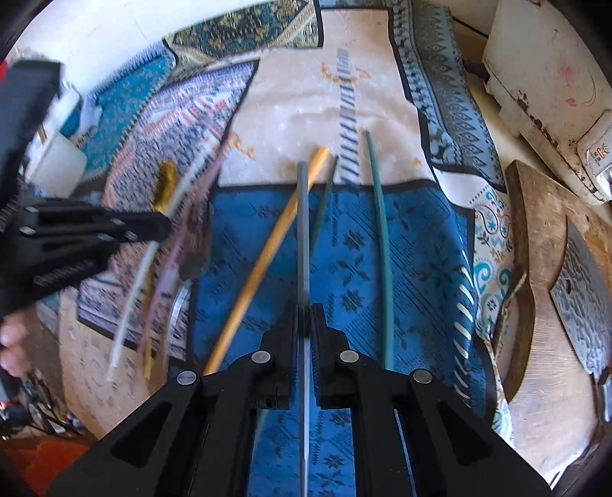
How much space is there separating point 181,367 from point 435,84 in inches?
13.90

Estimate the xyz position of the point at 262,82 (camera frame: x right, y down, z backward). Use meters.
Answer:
(-0.039, -0.181, -0.201)

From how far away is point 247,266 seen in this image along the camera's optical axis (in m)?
0.151

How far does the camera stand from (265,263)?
0.148 m

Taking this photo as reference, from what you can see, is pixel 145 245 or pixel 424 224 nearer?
pixel 424 224

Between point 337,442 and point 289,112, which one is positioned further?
point 289,112

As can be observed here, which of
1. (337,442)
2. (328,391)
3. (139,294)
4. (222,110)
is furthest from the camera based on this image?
(222,110)

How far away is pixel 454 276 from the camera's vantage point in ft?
0.362

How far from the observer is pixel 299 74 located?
0.196 meters

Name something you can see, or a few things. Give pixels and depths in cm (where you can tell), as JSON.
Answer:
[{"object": "wooden cutting board", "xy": [536, 275]}, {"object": "grey chopstick", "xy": [303, 229], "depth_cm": 13.8}, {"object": "worn white appliance", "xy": [547, 77]}, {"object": "yellow chopstick", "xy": [268, 260], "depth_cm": 14.8}, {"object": "cleaver", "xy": [585, 298]}]

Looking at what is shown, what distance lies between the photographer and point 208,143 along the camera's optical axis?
7.20 inches

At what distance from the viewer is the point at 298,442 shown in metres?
0.116

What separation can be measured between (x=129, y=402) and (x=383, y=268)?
23.6 cm

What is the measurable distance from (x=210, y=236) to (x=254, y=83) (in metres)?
0.175

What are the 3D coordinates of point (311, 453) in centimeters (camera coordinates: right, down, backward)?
(0.8, 13.1, -11.3)

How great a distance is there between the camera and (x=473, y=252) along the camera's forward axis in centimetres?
13.1

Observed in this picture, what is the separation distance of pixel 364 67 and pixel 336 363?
271mm

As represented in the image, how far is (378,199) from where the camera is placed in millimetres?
144
